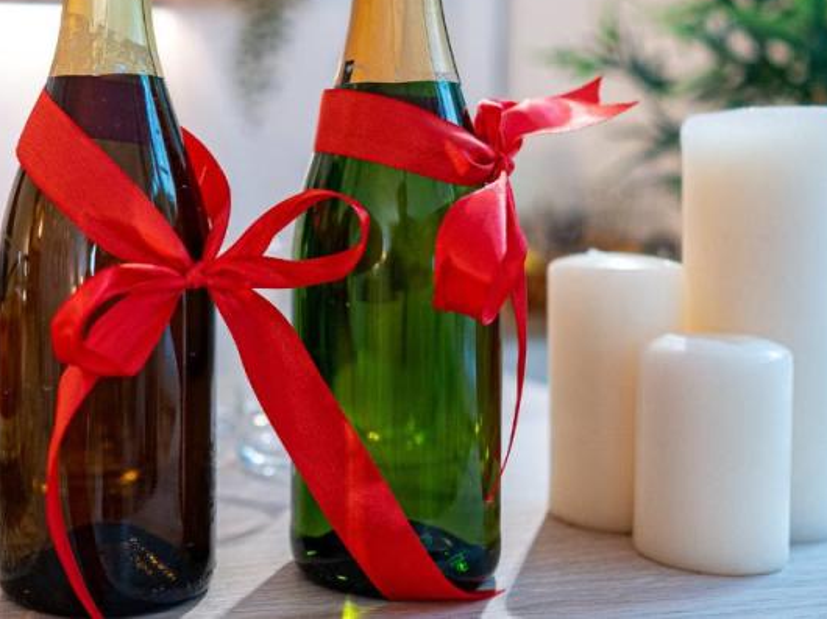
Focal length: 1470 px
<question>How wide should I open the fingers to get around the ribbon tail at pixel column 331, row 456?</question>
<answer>2.5 centimeters or so.</answer>
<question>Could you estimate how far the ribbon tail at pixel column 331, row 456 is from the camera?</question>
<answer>The ribbon tail at pixel column 331, row 456 sits about 53.2 centimeters away.</answer>
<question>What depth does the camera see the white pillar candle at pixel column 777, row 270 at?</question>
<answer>62.5 centimeters from the camera.</answer>
